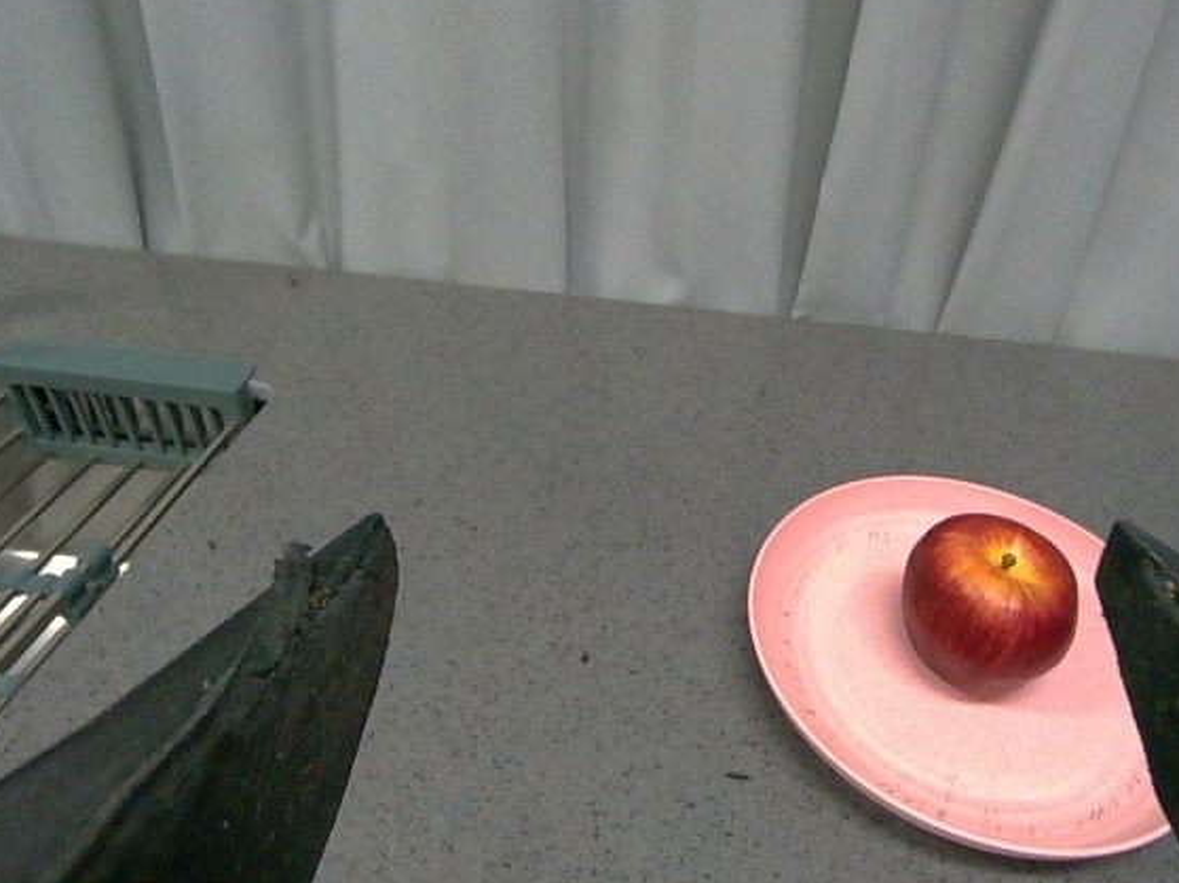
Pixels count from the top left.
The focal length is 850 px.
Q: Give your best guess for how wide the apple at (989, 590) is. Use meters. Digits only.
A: 0.077
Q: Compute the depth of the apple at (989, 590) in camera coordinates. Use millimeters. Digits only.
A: 381
